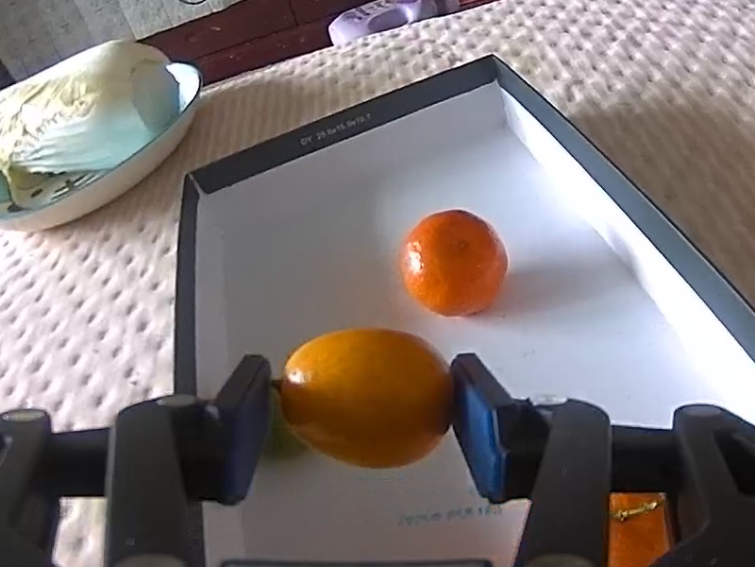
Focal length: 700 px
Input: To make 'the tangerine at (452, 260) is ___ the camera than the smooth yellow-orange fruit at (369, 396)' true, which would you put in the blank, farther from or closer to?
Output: Farther from.
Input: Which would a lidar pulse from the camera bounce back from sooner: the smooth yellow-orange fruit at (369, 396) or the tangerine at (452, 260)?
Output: The smooth yellow-orange fruit.
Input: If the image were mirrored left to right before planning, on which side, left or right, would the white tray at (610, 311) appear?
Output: Left.
